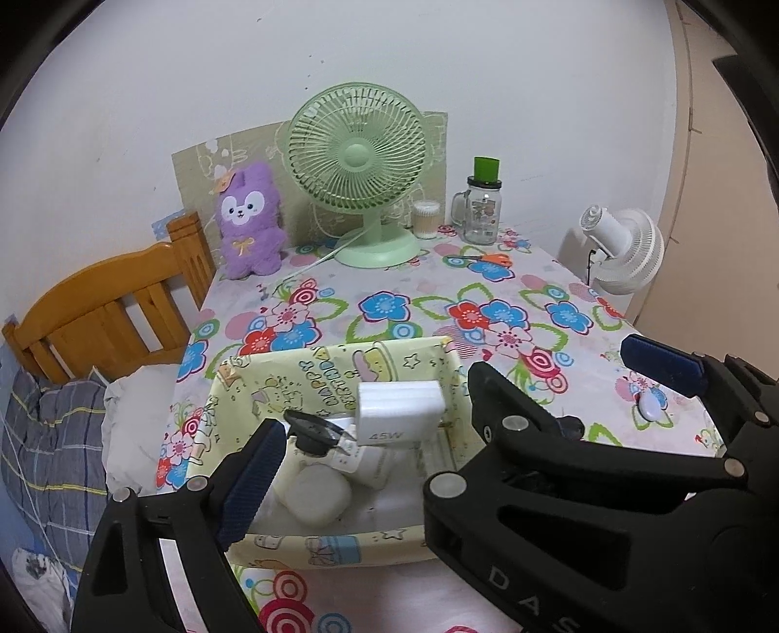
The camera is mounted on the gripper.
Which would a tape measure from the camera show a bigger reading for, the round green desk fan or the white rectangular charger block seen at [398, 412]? The round green desk fan.
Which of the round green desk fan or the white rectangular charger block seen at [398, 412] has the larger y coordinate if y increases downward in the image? The white rectangular charger block.
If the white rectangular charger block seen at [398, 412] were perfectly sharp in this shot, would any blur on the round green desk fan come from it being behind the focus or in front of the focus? Behind the focus.
